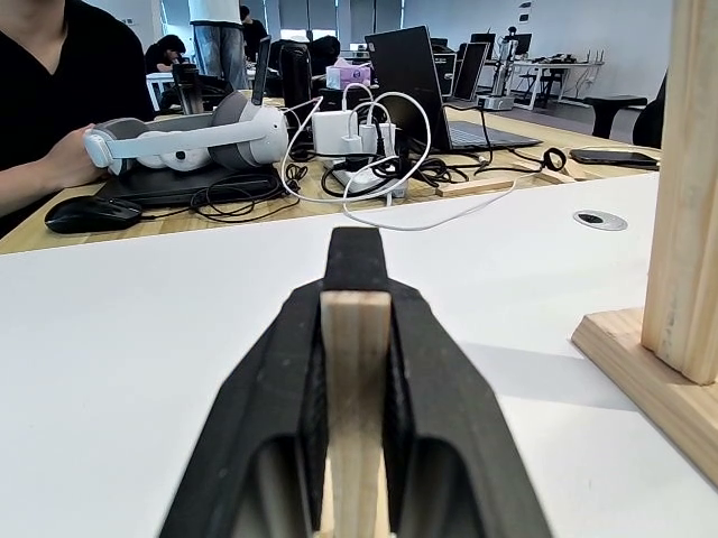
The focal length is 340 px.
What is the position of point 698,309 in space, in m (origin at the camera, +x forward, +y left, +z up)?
(0.170, -0.172, -0.016)

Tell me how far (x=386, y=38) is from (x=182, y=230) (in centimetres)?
66.8

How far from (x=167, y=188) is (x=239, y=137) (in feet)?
0.43

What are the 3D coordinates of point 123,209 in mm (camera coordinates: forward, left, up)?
(451, 308, 91)

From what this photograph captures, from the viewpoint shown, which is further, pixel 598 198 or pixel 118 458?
pixel 598 198

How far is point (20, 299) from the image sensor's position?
306 mm

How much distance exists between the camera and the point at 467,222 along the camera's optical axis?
0.44 m

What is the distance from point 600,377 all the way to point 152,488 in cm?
27.5

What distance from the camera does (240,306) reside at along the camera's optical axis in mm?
297

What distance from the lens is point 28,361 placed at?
0.798ft

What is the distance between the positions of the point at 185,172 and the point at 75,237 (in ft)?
0.63

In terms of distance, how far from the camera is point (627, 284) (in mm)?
321

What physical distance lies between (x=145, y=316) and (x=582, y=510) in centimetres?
32.0

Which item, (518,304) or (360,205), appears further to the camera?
(360,205)

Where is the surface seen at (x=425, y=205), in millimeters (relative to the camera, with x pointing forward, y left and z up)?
(486, -98, 104)

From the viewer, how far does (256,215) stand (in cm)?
48.3

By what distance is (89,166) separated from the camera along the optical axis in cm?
57.1

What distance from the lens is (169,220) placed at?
0.47 m

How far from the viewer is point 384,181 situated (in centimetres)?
51.6

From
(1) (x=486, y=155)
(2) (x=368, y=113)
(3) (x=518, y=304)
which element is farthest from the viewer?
(1) (x=486, y=155)

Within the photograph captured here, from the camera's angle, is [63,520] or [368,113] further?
[368,113]

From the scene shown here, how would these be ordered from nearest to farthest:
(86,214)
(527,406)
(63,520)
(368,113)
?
(63,520), (527,406), (86,214), (368,113)

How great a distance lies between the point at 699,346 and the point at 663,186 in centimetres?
8.6
